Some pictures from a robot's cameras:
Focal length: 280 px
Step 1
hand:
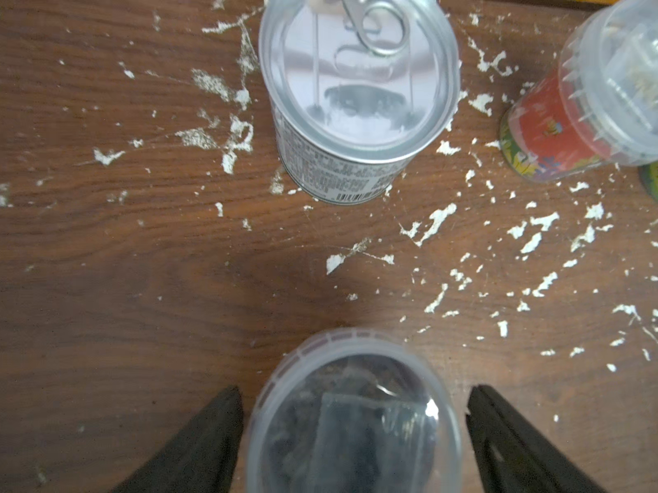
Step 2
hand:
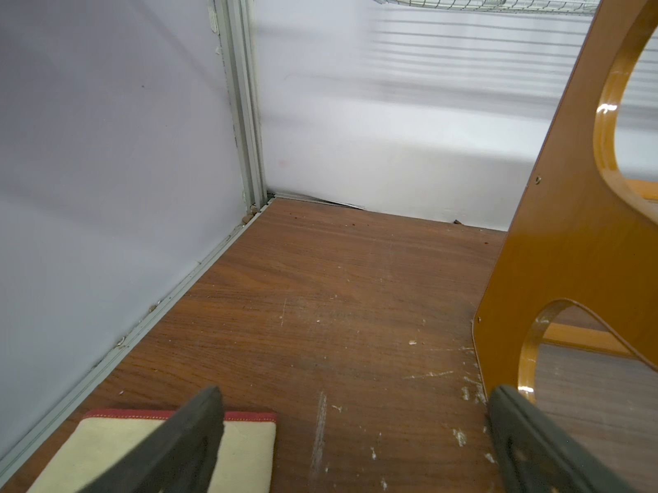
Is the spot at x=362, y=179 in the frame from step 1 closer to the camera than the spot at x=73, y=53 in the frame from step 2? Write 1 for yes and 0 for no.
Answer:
1
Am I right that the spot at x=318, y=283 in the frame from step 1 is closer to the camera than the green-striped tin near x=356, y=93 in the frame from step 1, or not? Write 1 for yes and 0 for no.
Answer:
0
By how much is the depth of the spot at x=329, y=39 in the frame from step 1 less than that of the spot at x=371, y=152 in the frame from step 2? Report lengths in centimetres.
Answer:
36.0 cm
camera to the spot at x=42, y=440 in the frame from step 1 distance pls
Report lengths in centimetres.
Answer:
around 13.4 cm
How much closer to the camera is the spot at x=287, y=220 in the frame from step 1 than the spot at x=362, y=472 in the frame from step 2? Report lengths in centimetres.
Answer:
3.0 cm
